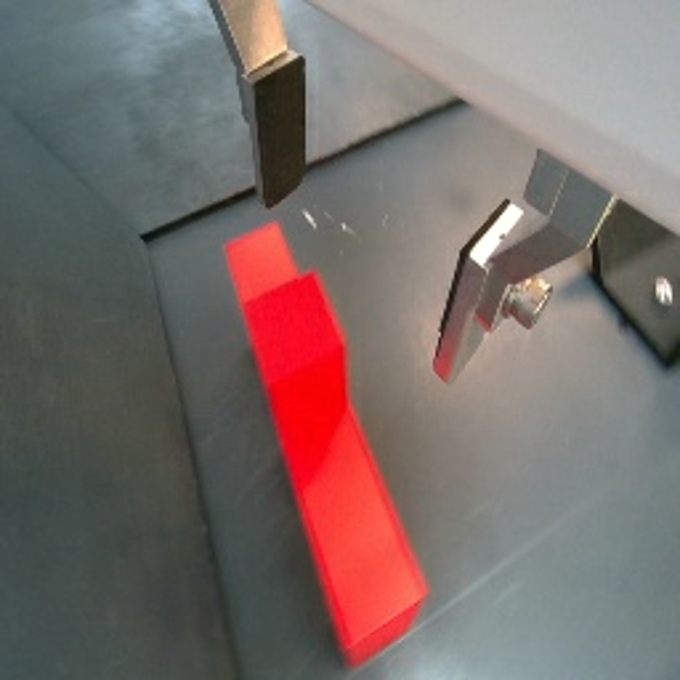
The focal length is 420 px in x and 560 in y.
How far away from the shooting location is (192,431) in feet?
0.81

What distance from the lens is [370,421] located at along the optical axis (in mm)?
245

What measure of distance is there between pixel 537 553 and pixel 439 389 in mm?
83

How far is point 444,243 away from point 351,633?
0.22 metres

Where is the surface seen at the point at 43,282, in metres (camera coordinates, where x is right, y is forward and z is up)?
(-0.157, 0.224, 0.025)

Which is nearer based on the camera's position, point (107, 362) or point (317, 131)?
point (107, 362)

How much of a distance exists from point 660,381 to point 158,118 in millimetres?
360

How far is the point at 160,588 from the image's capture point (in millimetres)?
182

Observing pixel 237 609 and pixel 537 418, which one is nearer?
pixel 237 609

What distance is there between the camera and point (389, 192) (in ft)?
1.08

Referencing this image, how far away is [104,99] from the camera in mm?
298

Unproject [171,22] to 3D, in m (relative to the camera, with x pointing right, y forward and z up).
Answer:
(-0.118, 0.302, 0.176)

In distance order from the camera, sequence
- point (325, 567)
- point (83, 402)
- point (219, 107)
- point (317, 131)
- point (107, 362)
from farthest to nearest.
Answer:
point (317, 131) → point (219, 107) → point (107, 362) → point (83, 402) → point (325, 567)

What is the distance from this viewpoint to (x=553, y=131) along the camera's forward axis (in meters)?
0.06

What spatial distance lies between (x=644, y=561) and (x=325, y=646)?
0.16m

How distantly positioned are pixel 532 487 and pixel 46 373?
25.1 centimetres

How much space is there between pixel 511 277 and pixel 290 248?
0.723 ft

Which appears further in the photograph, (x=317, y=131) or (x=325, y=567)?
(x=317, y=131)

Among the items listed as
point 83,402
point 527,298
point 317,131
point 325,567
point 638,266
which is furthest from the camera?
point 317,131

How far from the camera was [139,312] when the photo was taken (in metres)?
0.27

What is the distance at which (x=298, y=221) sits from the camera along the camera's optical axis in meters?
0.32

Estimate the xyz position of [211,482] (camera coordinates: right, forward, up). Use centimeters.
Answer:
(-6.8, 23.4, -5.9)

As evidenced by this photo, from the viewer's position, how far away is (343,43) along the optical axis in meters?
0.34
